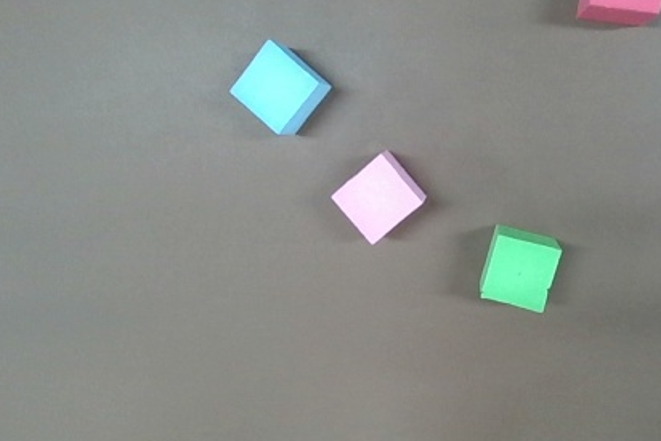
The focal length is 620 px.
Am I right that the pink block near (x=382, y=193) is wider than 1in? Yep.
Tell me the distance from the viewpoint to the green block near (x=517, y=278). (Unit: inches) It's about 22.5in away.
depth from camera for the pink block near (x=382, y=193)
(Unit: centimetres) Its depth is about 56.8cm.
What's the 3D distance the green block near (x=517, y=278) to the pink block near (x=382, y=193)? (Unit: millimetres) I get 146mm.
